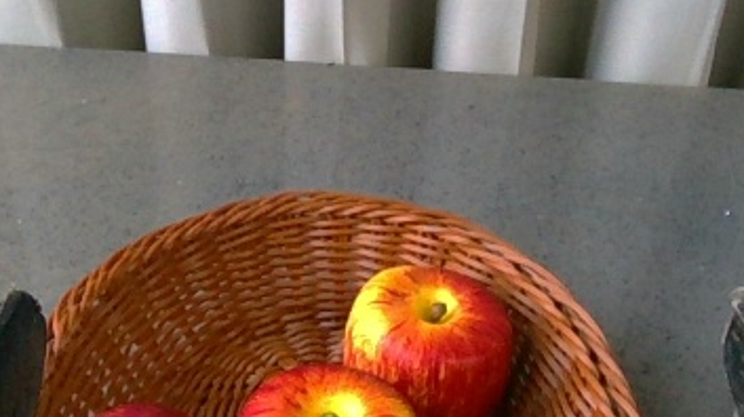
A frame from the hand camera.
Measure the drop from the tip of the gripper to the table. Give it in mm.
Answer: 242
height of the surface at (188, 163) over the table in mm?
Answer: 0
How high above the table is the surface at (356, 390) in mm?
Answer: 80
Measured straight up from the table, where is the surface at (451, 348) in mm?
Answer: 73
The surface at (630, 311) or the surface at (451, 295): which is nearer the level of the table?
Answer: surface at (630, 311)
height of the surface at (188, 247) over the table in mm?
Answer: 63
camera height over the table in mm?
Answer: 313
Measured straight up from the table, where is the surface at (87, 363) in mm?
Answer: 54
